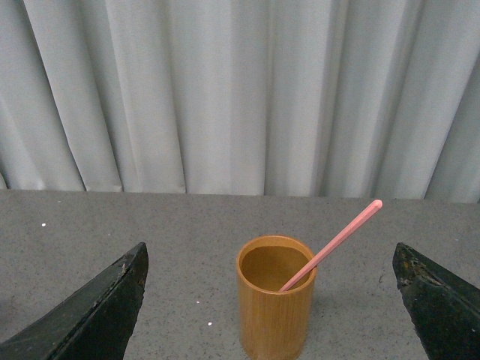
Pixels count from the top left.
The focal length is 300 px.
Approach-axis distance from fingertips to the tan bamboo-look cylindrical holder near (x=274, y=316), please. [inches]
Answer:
approx. 4.4 inches
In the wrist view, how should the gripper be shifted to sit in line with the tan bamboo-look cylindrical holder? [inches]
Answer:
1.0 inches to the right and 7.4 inches down
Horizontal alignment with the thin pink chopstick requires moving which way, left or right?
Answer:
right
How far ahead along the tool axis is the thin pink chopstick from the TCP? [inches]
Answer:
approx. 5.0 inches
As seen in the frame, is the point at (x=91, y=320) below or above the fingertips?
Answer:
below
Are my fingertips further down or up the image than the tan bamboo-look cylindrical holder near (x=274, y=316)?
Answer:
up
